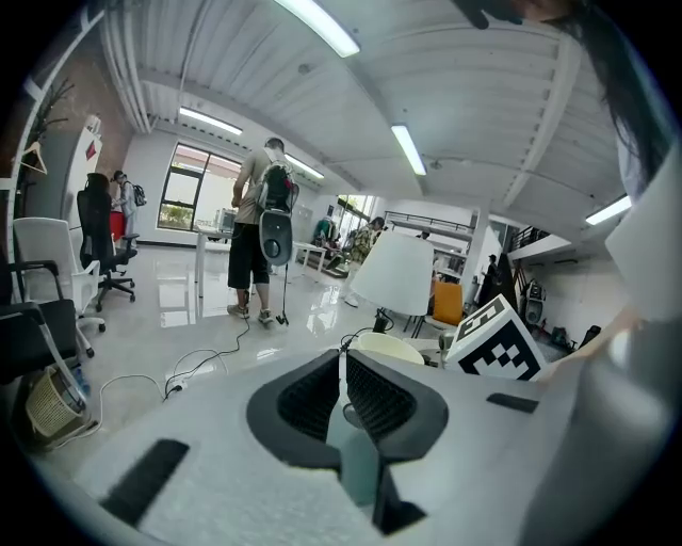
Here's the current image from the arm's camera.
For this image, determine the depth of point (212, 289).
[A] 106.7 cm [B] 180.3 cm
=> B
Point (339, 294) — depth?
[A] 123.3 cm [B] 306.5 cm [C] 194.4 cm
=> B
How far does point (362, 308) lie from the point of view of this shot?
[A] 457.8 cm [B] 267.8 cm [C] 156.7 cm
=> B
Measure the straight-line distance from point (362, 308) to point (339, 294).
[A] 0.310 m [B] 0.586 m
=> B
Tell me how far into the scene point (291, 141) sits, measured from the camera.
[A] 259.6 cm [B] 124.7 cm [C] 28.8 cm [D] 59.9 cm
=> A
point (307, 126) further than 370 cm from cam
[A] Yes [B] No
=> B
